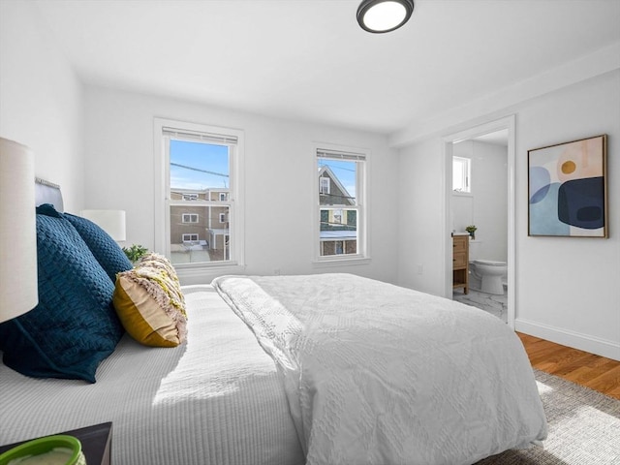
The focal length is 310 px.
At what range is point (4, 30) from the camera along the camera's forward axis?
5.19ft

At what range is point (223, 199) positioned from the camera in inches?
152

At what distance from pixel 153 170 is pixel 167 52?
1.28 meters

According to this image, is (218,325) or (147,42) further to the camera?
(147,42)

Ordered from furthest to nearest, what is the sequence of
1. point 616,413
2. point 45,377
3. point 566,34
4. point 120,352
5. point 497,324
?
point 566,34
point 616,413
point 497,324
point 120,352
point 45,377

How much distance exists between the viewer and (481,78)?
3.02m

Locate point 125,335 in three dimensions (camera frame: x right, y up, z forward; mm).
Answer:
(-790, -442, 1341)

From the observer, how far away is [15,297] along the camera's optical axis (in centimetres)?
53

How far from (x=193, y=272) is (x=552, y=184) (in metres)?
3.83

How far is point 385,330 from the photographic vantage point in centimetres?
132

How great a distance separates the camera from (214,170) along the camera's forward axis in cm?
383

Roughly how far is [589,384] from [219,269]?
137 inches

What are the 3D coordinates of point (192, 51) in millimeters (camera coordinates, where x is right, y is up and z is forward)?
(-959, 1472, 2551)

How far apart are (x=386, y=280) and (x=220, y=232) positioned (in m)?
2.63

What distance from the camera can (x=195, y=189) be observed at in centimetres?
372

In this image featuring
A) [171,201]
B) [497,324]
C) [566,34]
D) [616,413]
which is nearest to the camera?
[497,324]

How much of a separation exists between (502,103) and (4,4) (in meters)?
3.95

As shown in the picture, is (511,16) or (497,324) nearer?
(497,324)

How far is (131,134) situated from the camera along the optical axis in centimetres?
329

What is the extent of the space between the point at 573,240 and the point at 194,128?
4029 mm

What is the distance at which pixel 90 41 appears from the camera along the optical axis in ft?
7.92

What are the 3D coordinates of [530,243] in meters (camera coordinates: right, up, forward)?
(2.27, -0.11, 3.22)

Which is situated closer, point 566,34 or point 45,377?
point 45,377
